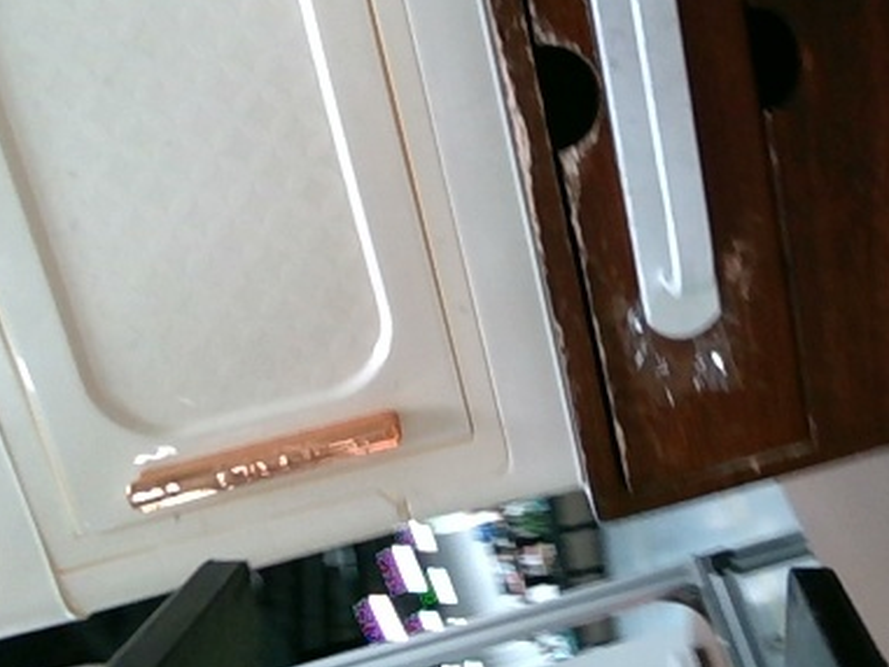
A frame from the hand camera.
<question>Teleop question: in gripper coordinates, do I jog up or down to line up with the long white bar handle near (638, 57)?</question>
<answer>up</answer>
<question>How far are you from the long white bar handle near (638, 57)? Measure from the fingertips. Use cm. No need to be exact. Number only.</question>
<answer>20</answer>
